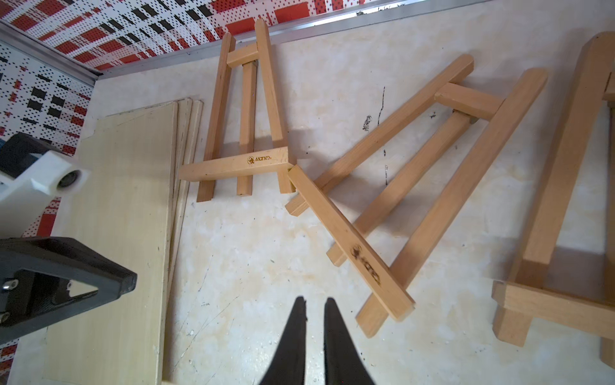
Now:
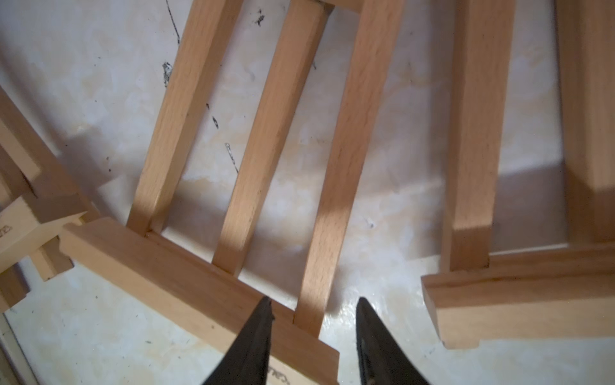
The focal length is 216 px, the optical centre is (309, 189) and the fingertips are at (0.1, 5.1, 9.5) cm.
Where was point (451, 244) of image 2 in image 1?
[519, 267]
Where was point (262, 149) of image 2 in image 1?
[409, 173]
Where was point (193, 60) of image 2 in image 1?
[394, 121]
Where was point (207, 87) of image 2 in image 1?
[391, 135]
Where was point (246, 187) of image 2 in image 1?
[394, 191]
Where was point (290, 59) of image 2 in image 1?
[442, 138]
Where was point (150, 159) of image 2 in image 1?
[349, 156]
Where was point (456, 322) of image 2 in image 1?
[517, 296]
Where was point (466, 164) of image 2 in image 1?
[539, 224]
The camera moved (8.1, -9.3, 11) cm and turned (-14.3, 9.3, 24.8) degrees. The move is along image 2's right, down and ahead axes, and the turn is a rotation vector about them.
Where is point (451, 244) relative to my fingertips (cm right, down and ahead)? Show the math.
Match in image 1: (519, 267)
Lens distortion: small
Corrected for the turn = (519, 267) rotated by (14.3, -9.3, -24.8) degrees = (460, 131)
Shift in y = 131 - 244 = -113 px
Pixels from centre = 131 - 189 = -58 px
Depth = (focal length * move down - pixels from centre * move ahead) / shift = (216 * (-9.3) - (-58) * 11) / (-113) = (-2008.8 - (-638)) / (-113) = -1370.8 / (-113) = 12.1 cm
Right of the camera: about 8.0 cm
Down from the camera: about 2.9 cm
Offset = (right, down, depth) - fingertips = (8.0, 2.9, 12.1) - (0.1, 5.1, 9.5) = (7.9, -2.2, 2.6) cm
Between the fingers? no
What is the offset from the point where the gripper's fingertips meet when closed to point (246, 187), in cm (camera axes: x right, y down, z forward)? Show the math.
Match in image 1: (394, 191)
Lens distortion: small
Corrected for the turn = (394, 191) rotated by (14.3, -9.3, -24.8) degrees = (341, 110)
Shift in x = 341 - 246 = 95 px
Pixels from centre = 341 - 309 = 32 px
Depth = (focal length * move right - pixels from centre * move ahead) / shift = (216 * 8.1 - 32 * 11) / 95 = (1749.6 - 352) / 95 = 1397.6 / 95 = 14.7 cm
Right of the camera = (x - centre x) * depth / focal length = (246 - 309) * 14.7 / 216 = -4.3 cm
Down from the camera = (y - centre y) * depth / focal length = (187 - 189) * 14.7 / 216 = -0.1 cm
Offset = (right, down, depth) - fingertips = (-4.3, -0.1, 14.7) - (0.1, 5.1, 9.5) = (-4.4, -5.2, 5.2) cm
Between the fingers? no
